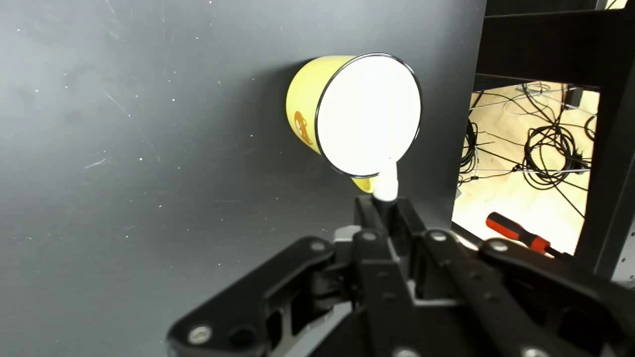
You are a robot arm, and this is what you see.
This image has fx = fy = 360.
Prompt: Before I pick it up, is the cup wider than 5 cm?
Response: Yes.

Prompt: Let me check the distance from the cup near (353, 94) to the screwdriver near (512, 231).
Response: 38.6 cm.

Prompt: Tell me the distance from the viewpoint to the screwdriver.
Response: 52.4 cm.

